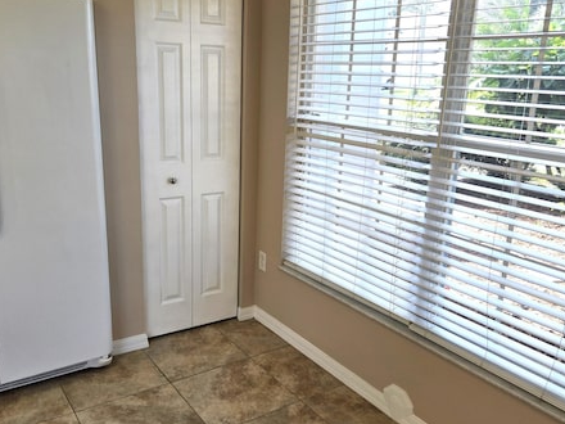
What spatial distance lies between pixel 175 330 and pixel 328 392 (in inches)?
39.2

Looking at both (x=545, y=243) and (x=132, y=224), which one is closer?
(x=545, y=243)

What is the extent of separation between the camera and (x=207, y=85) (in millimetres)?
2864

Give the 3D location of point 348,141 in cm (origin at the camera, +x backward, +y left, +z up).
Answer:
(-247, -30, 32)

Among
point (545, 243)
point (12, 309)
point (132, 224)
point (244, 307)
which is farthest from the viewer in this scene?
point (244, 307)

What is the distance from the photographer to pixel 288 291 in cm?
302

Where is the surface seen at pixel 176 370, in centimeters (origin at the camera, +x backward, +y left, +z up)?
(-271, 54, -81)

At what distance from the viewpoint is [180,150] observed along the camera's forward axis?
9.41ft

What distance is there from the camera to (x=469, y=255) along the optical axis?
198cm

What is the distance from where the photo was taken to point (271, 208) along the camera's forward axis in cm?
306

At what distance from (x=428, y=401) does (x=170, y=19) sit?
2.14 metres

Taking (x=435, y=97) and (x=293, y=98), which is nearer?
(x=435, y=97)

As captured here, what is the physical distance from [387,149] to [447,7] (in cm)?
58

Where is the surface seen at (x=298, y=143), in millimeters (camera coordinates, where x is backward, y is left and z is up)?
(-2791, -81, 354)

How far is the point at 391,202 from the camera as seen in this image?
7.49 feet

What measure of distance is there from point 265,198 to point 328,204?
559 millimetres

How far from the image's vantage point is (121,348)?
285 centimetres

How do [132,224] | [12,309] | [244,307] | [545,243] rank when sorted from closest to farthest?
1. [545,243]
2. [12,309]
3. [132,224]
4. [244,307]

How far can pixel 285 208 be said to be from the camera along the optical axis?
2945mm

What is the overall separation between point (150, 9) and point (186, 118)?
56 centimetres

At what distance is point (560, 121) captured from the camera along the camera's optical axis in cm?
168

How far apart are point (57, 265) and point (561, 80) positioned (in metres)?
2.09
